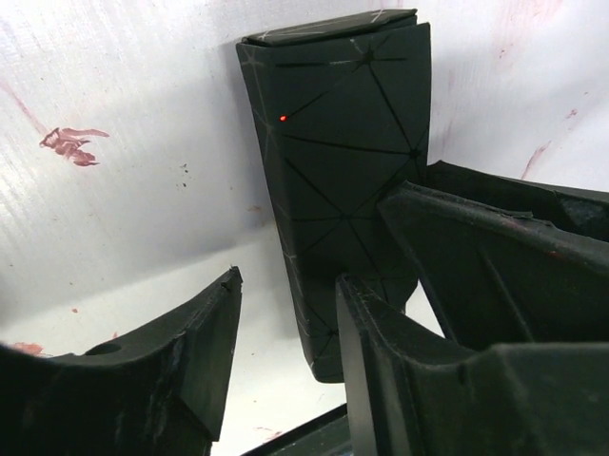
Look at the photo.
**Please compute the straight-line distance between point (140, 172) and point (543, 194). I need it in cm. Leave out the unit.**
14.4

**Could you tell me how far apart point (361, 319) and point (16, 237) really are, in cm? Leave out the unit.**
11.8

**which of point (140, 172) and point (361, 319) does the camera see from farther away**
point (140, 172)

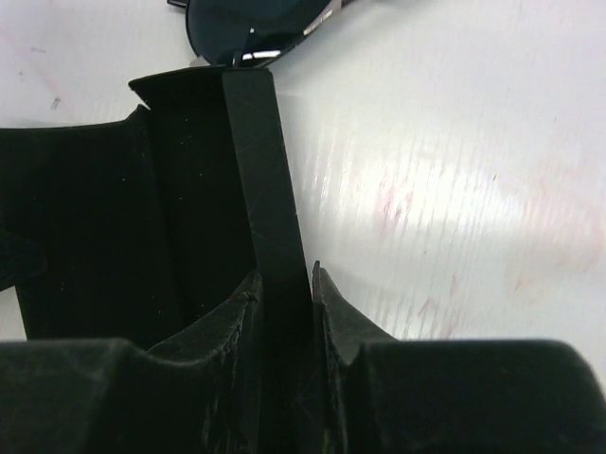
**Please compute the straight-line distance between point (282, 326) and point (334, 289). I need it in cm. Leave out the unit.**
3.0

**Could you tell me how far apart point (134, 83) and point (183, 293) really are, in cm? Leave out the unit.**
9.2

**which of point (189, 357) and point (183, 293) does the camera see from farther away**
point (183, 293)

